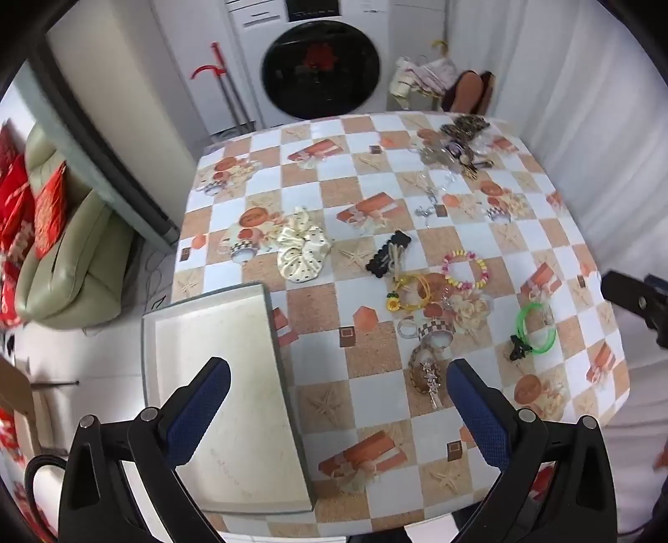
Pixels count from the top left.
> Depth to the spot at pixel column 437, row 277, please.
33.8 centimeters
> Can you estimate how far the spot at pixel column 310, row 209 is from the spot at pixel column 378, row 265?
14.7 centimeters
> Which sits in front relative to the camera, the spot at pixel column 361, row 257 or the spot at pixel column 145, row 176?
the spot at pixel column 361, row 257
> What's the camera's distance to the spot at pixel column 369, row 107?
97.9 centimeters
